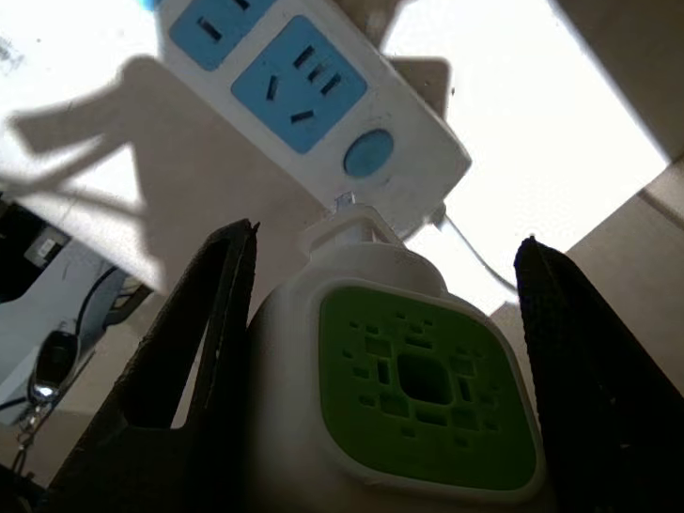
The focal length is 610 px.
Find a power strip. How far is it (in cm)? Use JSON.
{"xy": [334, 114], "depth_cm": 20.9}
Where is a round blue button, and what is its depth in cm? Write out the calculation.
Pixel: (368, 152)
Opposite edges: (347, 174), (388, 133)
Apparent span = sqrt((388 - 347)**2 + (174 - 133)**2) = 58 px
Actual span ~ 2.1 cm
Depth = focal length * actual span / apparent span = 610 * 2.1 / 58 = 22.1 cm
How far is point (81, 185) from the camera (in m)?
0.24
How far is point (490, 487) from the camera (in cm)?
7.9
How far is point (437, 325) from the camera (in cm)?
9.6
